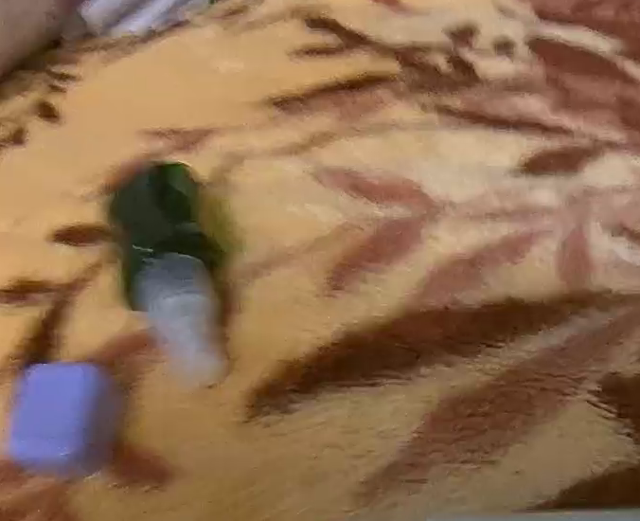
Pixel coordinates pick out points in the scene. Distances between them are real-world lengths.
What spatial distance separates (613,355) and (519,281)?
1.45 inches

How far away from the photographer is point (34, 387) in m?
0.159

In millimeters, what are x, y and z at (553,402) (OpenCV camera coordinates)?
(60, 35, 138)

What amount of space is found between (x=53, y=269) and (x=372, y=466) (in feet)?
0.504

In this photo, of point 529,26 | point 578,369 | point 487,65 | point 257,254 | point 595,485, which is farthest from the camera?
point 529,26

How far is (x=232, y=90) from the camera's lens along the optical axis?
0.325 meters

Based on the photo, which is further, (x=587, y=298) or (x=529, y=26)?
(x=529, y=26)

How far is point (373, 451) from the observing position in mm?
139

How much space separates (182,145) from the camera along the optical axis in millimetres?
279

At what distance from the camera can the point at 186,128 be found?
0.978 feet

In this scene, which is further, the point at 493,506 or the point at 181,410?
the point at 181,410

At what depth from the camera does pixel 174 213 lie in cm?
19.1

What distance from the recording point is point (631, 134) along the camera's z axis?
0.788ft

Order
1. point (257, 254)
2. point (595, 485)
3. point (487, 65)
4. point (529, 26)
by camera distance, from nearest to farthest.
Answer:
point (595, 485) < point (257, 254) < point (487, 65) < point (529, 26)

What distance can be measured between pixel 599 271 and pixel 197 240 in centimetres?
12.6

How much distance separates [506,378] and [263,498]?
0.231 ft

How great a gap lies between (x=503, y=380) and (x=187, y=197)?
0.398ft

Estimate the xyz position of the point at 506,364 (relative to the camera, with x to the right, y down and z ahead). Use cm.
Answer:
(5.0, 2.7, 14.9)

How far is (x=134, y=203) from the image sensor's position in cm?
19.7

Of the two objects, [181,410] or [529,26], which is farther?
[529,26]

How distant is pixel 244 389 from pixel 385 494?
5.2 centimetres

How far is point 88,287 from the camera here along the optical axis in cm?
20.5

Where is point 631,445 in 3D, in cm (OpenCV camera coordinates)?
(7.7, 4.4, 12.4)
